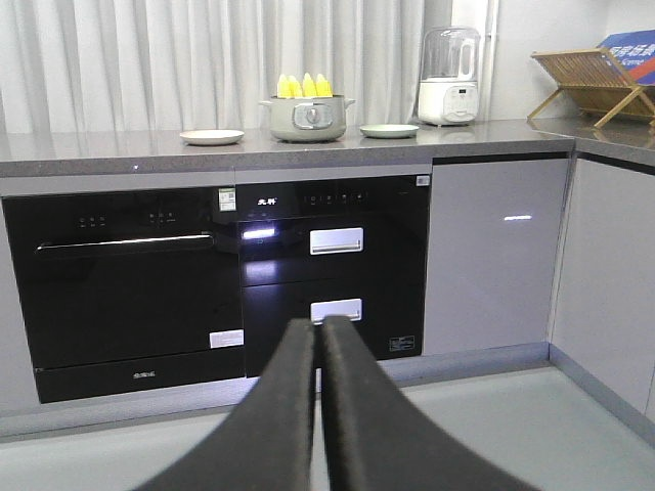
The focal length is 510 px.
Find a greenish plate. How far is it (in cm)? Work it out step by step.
Pixel: (389, 130)
Opposite edges: (360, 131), (417, 131)
Size in the image = 417 − 360 = 57 px
Actual size ≈ 19.3 cm
Distance from the camera = focal length × actual size ÷ size in the image = 510 × 19.3 ÷ 57 = 172.7 cm
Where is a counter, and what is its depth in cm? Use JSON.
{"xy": [113, 153], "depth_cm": 137.3}
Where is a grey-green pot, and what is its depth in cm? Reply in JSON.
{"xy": [308, 119], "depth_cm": 159.9}
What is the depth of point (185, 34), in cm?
190.7
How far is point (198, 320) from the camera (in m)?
1.497
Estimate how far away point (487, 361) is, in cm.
176.8
